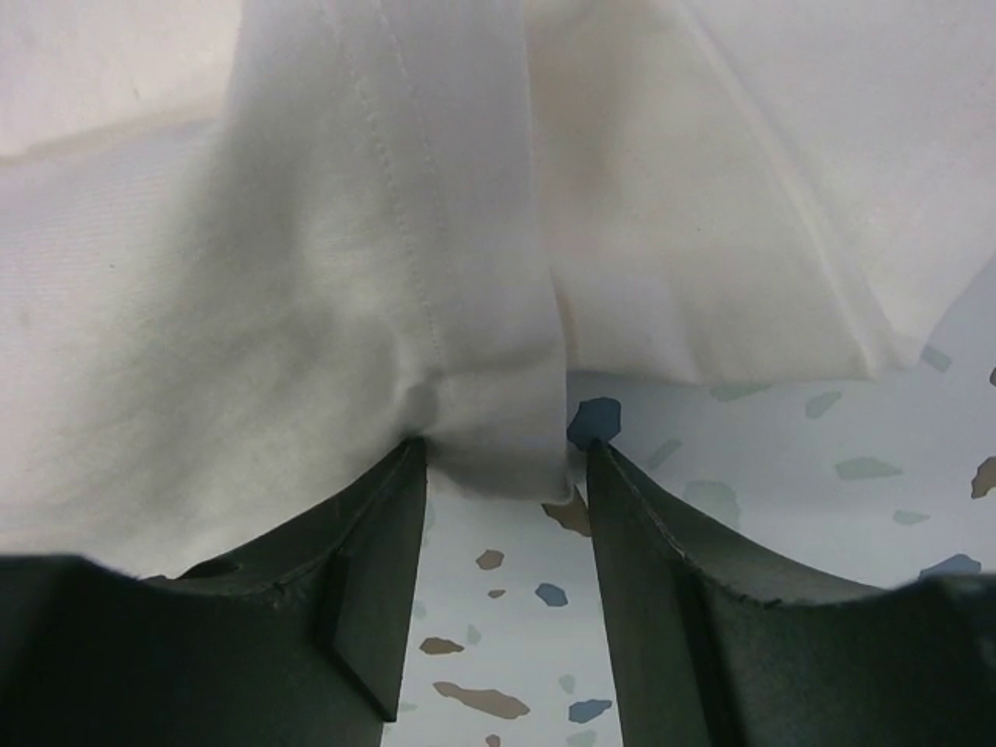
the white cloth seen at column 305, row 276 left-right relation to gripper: left
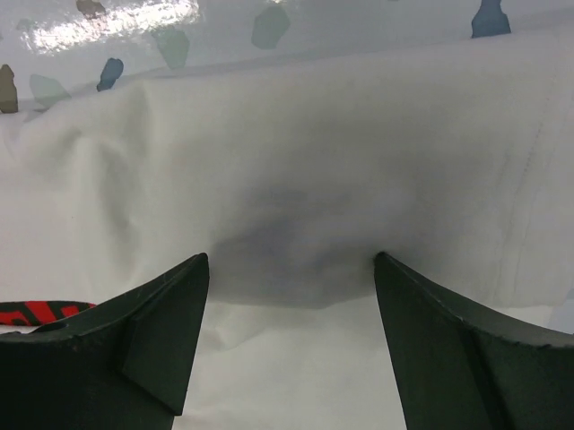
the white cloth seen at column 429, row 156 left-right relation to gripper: right
